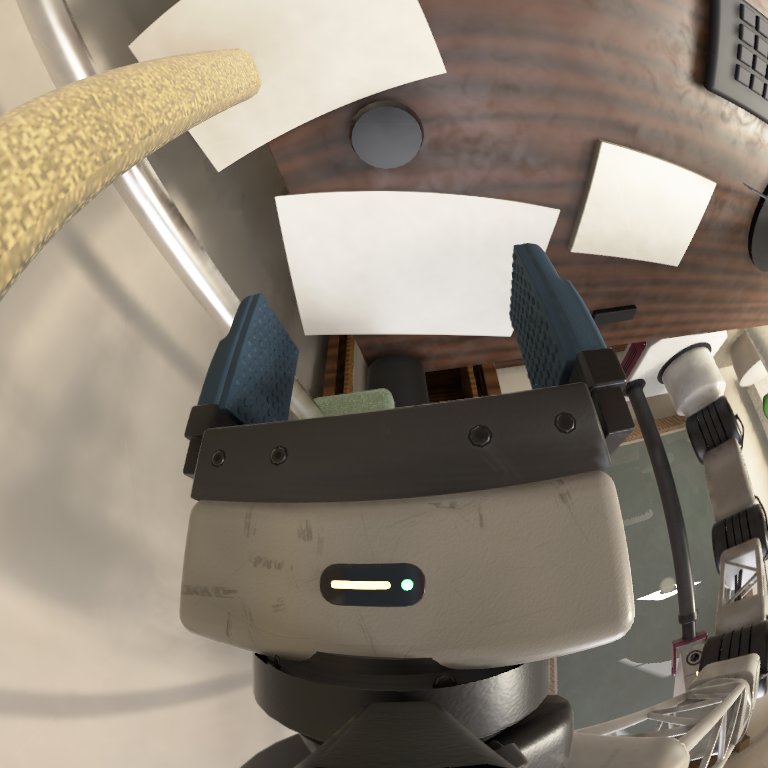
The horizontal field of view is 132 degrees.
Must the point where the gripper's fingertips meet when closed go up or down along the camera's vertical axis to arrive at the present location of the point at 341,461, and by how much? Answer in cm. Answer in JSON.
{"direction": "down", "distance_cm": 4.8}

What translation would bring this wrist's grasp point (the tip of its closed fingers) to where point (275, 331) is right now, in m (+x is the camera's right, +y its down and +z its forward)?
(-0.047, 0.011, 0.001)

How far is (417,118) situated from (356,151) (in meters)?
0.067

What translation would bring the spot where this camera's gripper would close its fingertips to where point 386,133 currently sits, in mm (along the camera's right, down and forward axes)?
(-1, -200, 121)

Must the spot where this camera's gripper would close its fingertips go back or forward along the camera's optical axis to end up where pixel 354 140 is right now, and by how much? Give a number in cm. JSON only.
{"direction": "forward", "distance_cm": 12.6}

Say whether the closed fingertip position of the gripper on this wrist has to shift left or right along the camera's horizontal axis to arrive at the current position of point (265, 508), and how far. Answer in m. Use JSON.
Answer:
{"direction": "left", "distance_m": 0.028}

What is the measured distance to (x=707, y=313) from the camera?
44.6cm

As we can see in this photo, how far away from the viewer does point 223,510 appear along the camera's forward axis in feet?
0.213

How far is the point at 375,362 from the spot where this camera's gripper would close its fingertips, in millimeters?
437

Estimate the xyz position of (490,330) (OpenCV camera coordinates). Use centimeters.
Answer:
(17.3, -8.7, 51.6)

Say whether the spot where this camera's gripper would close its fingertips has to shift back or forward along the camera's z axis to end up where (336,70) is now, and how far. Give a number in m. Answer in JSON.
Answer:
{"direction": "forward", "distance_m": 0.081}

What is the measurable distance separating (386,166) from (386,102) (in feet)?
0.220

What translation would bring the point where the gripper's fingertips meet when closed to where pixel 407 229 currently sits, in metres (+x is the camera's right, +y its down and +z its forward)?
(0.025, -0.152, 0.240)

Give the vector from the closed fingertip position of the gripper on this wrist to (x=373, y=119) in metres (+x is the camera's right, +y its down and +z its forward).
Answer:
(-0.012, -0.208, 0.109)

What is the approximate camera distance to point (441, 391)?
1108 mm

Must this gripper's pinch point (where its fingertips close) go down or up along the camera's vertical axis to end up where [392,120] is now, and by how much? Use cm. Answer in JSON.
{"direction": "up", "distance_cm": 20.8}

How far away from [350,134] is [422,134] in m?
0.068

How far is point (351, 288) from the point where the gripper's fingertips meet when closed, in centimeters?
33.5

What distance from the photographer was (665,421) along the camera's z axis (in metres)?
1.239

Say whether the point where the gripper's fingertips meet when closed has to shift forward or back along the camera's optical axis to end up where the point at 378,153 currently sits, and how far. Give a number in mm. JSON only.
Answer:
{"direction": "forward", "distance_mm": 139}
